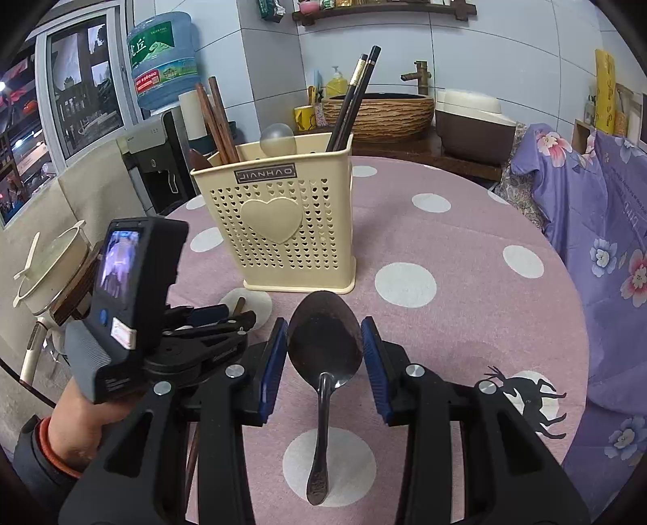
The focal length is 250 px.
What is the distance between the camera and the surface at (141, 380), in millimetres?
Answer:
99 millimetres
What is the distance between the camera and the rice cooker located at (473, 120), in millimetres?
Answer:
441 millimetres
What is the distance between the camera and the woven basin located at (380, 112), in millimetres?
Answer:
586 millimetres
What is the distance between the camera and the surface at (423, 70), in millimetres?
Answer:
673 millimetres
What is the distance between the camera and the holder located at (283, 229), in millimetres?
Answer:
219 millimetres
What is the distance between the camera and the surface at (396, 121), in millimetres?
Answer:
602 millimetres
